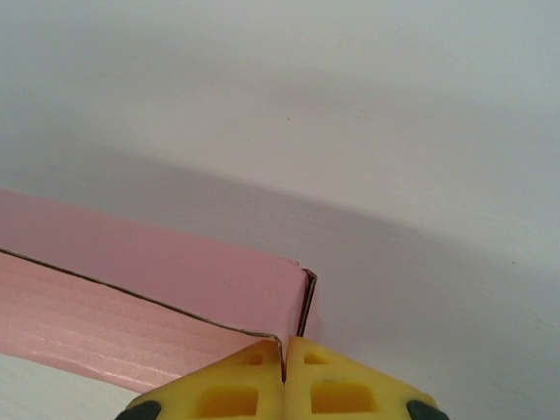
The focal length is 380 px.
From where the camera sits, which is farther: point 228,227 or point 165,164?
point 165,164

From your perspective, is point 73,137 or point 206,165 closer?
point 206,165

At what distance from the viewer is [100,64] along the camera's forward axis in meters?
0.322

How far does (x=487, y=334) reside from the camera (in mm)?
173

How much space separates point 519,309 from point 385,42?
18.6 centimetres

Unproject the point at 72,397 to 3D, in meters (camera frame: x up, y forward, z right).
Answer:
(-0.101, 0.204, -0.112)

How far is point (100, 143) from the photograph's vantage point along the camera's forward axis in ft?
0.928

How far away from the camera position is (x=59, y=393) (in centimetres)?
20.7

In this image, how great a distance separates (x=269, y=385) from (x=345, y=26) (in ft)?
0.878

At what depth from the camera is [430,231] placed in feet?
0.655

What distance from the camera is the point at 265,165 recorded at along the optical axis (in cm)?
24.1

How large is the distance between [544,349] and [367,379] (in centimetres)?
14.1

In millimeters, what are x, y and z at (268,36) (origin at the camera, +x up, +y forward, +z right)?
(131, 289, -9)

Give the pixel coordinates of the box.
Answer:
[142,261]

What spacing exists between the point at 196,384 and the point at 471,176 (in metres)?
0.189

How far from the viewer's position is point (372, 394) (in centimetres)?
6.7

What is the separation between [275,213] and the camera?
0.225m

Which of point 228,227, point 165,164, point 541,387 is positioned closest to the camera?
point 541,387
